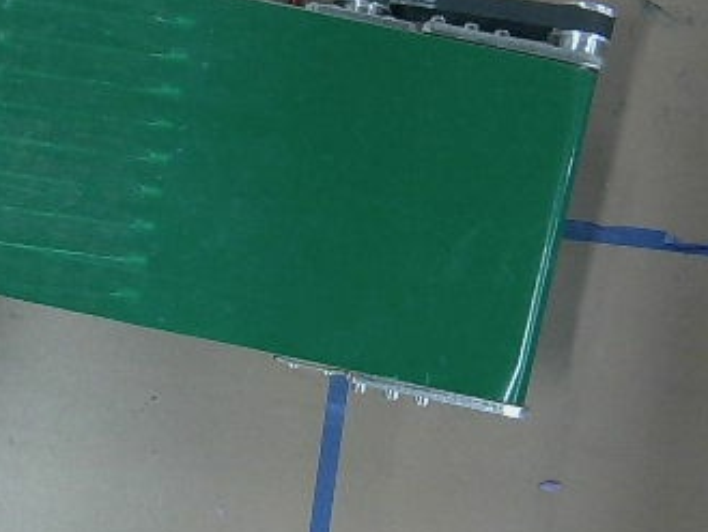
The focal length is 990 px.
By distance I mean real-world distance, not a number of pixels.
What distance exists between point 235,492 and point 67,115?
0.207 m

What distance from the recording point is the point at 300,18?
43.1 cm

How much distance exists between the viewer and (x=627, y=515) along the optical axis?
52.0cm

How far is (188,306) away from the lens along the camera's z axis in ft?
1.403

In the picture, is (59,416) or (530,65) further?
(59,416)

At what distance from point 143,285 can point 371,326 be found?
101 millimetres

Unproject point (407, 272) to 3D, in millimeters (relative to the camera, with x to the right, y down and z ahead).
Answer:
(23, 3, 435)

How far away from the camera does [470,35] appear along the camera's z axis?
1.432 ft

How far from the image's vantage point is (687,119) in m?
0.517

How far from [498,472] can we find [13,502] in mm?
249

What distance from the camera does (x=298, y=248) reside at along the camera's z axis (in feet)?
1.416

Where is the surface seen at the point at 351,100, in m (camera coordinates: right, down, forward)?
(-0.001, -0.071, 0.433)

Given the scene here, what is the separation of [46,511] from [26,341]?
0.088 meters

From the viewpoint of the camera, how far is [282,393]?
0.504 metres

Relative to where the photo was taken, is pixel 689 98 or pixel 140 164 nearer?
pixel 140 164

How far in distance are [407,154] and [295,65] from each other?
6.1cm

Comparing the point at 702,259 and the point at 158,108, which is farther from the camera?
the point at 702,259

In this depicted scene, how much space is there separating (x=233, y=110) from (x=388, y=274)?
0.320 feet

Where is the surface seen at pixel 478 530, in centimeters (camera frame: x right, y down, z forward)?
(6.4, 13.6, 51.4)

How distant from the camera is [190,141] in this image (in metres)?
0.428

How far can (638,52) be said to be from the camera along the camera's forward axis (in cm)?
51.5
